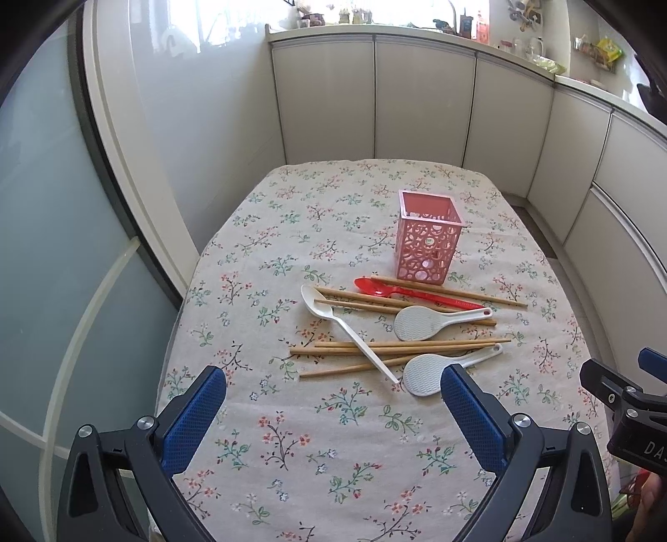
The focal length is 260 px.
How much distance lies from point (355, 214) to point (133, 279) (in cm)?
37.9

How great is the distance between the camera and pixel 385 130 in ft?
2.956

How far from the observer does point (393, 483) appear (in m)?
0.189

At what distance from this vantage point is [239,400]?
0.812ft

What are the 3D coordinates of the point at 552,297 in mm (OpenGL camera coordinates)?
(354, -7, -308)

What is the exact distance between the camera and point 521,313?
0.299m

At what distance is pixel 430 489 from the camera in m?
0.181

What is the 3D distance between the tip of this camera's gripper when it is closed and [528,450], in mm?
101

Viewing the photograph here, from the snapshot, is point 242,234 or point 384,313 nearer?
point 384,313

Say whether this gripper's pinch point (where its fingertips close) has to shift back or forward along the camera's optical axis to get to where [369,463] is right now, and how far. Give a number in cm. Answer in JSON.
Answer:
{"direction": "forward", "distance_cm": 7.4}

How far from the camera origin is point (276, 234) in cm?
42.7

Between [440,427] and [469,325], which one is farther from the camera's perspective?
[469,325]

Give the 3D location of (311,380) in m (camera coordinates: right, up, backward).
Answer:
(-0.026, -0.093, -0.263)

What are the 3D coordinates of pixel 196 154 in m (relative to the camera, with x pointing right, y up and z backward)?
(-0.324, 0.324, -0.476)

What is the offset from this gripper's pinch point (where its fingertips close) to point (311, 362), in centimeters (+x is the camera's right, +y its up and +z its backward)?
(-2.6, -4.2, -14.6)

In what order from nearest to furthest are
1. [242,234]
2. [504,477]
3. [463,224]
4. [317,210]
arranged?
[504,477] → [463,224] → [242,234] → [317,210]

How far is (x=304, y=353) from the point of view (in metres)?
0.281

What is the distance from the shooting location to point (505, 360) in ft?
0.850

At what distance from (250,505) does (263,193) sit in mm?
539

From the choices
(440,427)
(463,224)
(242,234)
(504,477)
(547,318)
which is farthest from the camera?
(242,234)

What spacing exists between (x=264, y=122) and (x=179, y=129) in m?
0.497

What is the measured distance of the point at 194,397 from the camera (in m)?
0.079

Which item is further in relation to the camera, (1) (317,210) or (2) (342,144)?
(2) (342,144)

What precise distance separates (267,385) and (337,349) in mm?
86

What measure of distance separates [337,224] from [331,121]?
0.755m

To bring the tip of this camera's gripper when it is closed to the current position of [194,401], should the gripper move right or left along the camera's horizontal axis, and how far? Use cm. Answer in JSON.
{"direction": "left", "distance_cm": 5.1}

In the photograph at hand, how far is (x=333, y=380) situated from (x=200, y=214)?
20.02 inches
